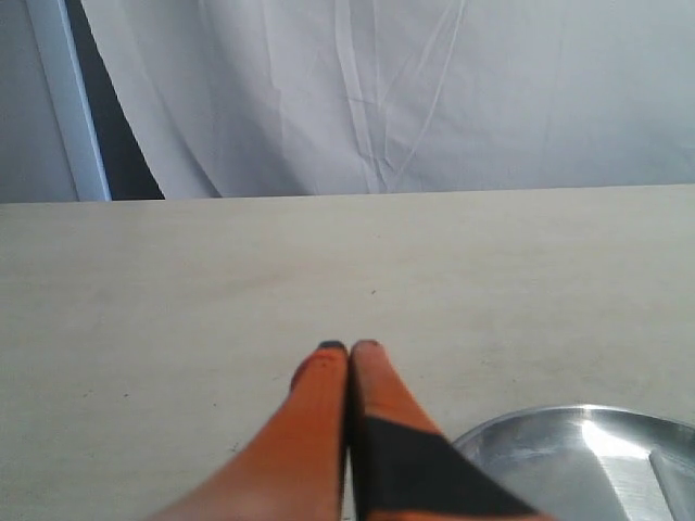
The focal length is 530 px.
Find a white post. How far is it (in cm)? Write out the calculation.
Position in the image: (67, 103)
Opposite edges: (52, 104), (86, 95)
Apparent size = √((86 - 52)² + (104 - 95)²) = 35 px
True size ≈ 6.2 cm
Distance from the camera = focal length × true size / apparent size = 530 × 6.2 / 35 = 93.9 cm
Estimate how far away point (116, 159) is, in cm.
102.9
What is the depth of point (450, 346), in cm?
42.3
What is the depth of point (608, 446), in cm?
33.8
